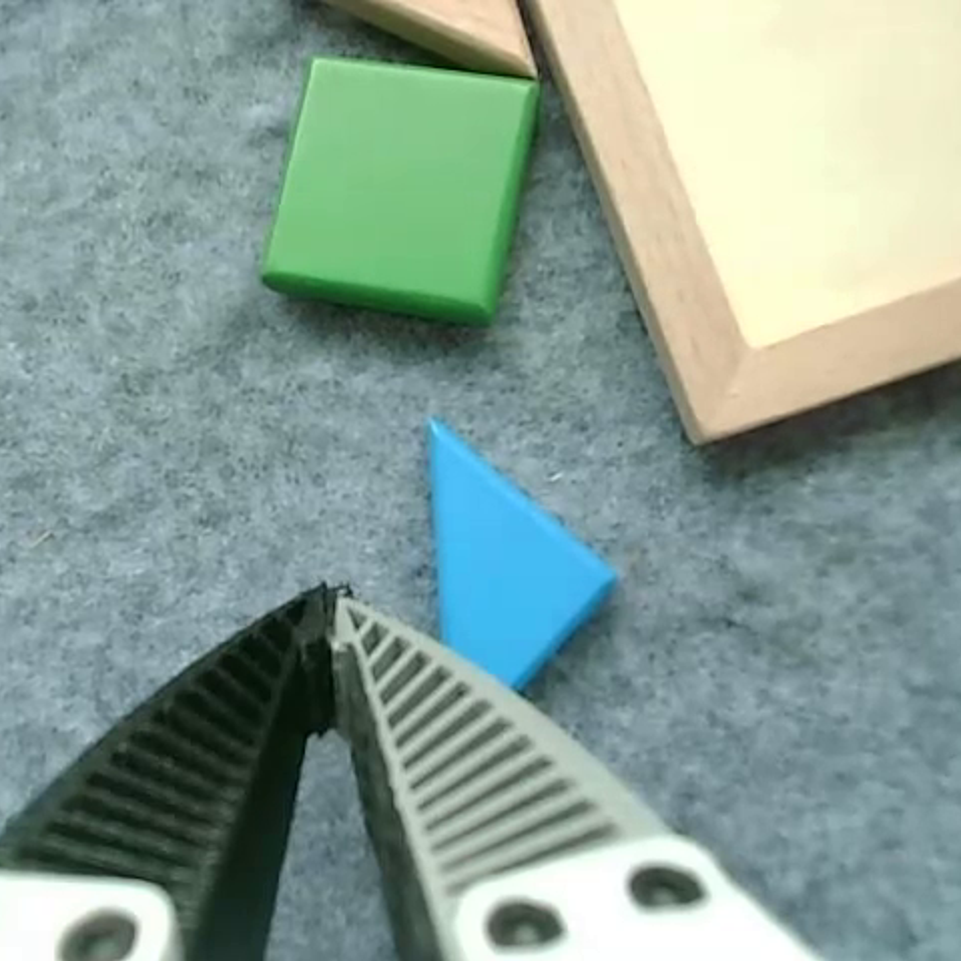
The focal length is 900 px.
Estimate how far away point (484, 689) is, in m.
0.100
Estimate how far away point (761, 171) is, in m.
0.130
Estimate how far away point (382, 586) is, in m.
0.138
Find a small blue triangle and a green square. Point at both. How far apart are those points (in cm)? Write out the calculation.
Small blue triangle: pixel (520, 582), depth ≈ 12.5 cm
Green square: pixel (408, 155), depth ≈ 13.3 cm
Gap across the image ≈ 6.3 cm
Depth gap = 13.3 - 12.5 = 0.8 cm
Distance = sqrt(gap across the image^2 + depth gap^2) = sqrt(6.3^2 + 0.8^2) = 6.4 cm
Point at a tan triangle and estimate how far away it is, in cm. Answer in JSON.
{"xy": [480, 35], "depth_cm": 13.2}
